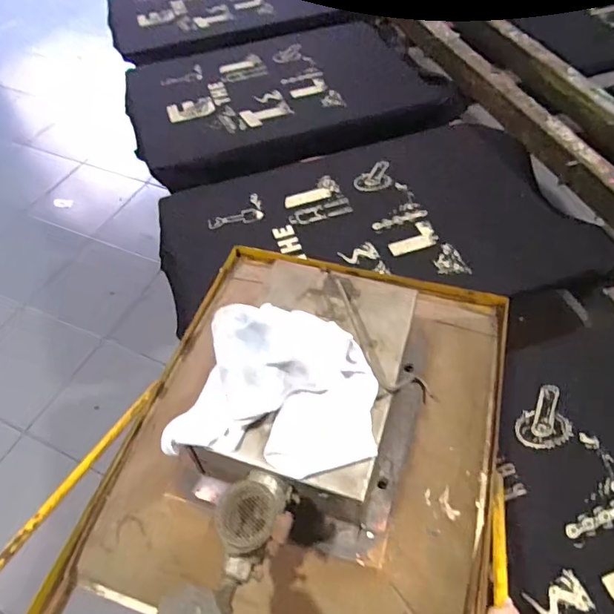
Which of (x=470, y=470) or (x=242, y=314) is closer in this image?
(x=242, y=314)

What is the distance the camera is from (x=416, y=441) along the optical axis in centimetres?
45.4

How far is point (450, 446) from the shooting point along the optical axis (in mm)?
473

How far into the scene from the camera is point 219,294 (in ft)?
2.053

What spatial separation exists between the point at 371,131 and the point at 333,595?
80.7 centimetres

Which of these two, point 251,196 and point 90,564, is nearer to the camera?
point 90,564

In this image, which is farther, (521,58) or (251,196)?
(521,58)

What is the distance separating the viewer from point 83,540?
1.490 ft

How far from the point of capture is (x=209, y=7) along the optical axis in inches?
48.70

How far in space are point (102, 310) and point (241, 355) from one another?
144.2 centimetres

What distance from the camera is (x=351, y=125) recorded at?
3.079ft

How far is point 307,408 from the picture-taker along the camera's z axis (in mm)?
388

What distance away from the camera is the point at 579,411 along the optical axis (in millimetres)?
781

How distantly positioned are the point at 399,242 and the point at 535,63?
1.766 ft

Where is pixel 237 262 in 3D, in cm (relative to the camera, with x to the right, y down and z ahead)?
(-9.6, -6.1, 67.2)

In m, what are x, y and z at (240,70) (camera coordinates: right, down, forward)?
(-0.144, -0.513, 1.059)

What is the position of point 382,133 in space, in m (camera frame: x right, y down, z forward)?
(0.148, -0.341, 0.957)

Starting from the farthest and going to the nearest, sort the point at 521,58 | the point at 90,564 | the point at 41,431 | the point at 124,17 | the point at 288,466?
the point at 41,431
the point at 124,17
the point at 521,58
the point at 90,564
the point at 288,466

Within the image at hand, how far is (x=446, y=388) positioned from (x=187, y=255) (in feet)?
1.424

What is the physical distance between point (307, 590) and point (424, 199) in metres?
0.658

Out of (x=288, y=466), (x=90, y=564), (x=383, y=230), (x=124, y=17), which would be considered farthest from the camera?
(x=124, y=17)

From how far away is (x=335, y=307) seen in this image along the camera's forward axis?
457 millimetres

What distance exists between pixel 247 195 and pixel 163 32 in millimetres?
628
